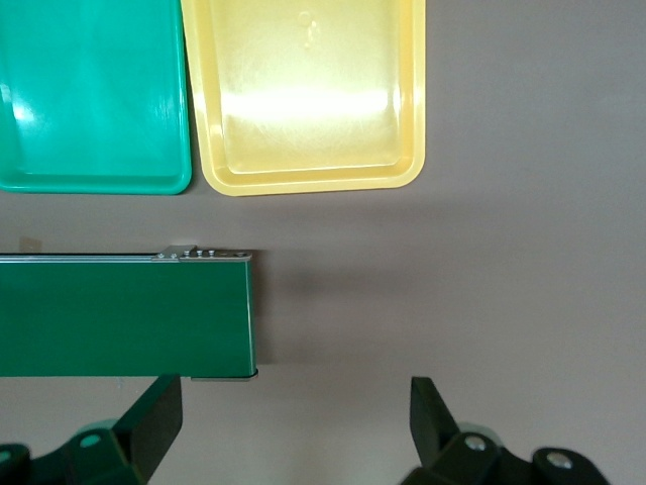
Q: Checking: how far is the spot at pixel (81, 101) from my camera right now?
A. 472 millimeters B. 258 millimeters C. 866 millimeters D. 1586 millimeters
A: A
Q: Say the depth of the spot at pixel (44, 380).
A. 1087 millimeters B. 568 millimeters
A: B
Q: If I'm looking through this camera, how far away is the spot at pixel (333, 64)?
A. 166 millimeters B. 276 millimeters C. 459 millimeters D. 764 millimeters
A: C
